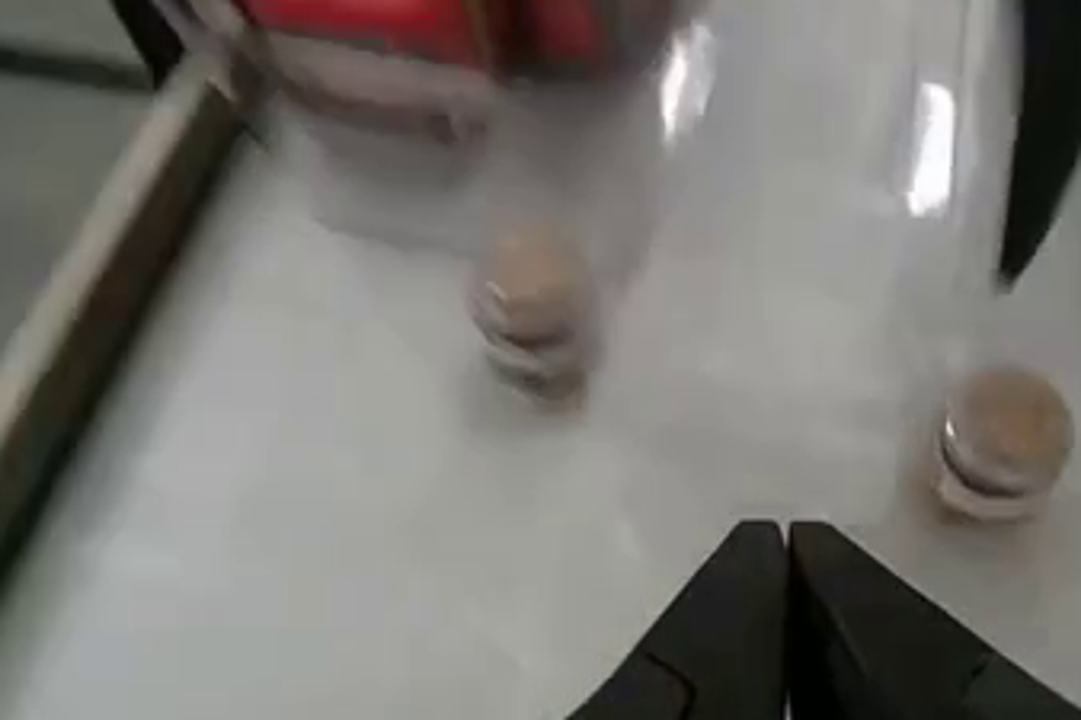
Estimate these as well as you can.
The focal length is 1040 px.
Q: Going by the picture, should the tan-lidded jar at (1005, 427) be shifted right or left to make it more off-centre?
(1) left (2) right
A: (2)
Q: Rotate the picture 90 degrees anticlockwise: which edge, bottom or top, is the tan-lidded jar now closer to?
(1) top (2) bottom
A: (1)
